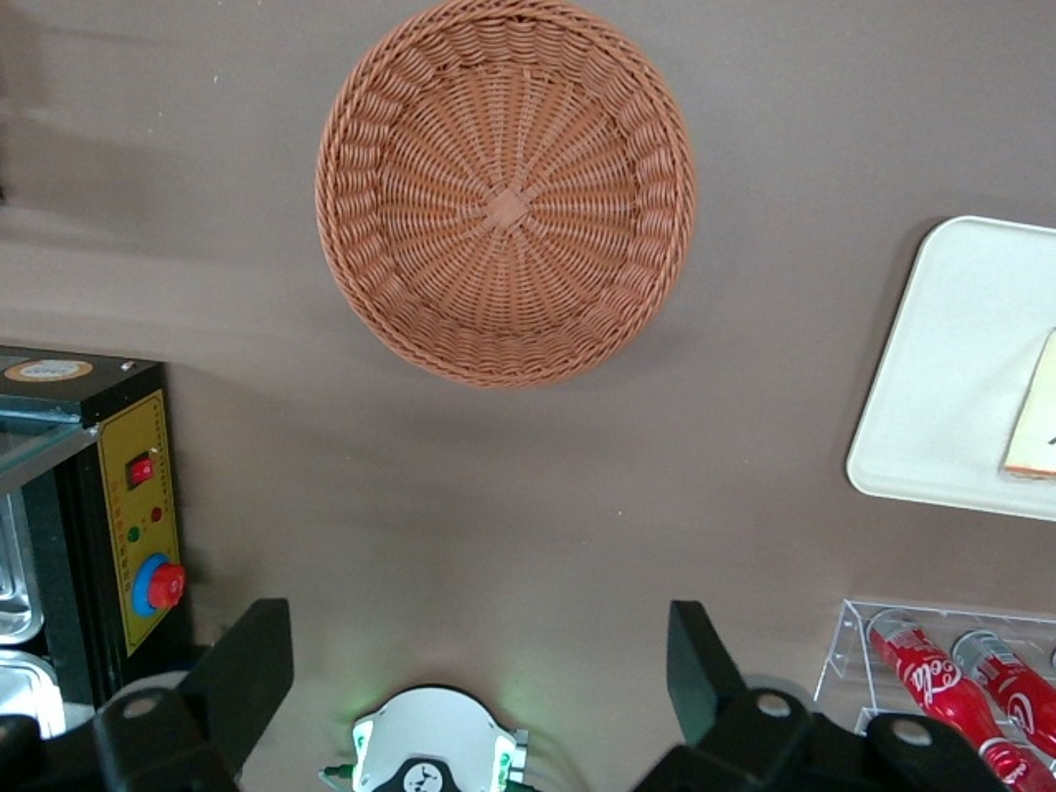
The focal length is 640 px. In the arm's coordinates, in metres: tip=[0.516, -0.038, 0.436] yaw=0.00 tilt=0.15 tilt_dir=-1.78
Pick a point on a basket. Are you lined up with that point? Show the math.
Basket: pixel (504, 188)
Spot straight below the gripper: (530, 317)
Gap right in the picture ≈ -0.021 m
Gap up in the picture ≈ 0.107 m
Picture right, in the arm's axes = (cos(yaw), sin(yaw)) = (cos(0.00), sin(0.00)) = (1.000, 0.000)
Picture up, in the arm's axes = (-sin(yaw), cos(yaw)) = (0.000, 1.000)
Move = gap right · picture right + gap up · picture up = -0.021 · (1.000, 0.000) + 0.107 · (0.000, 1.000) = (-0.021, 0.107) m
Target = tip + move = (0.516, -0.038) + (-0.021, 0.107) = (0.495, 0.069) m
Distance to move = √((-0.021)² + 0.107²) = 0.109 m
Lined up (within 0.02 m)? 0.109 ≥ 0.02, so no
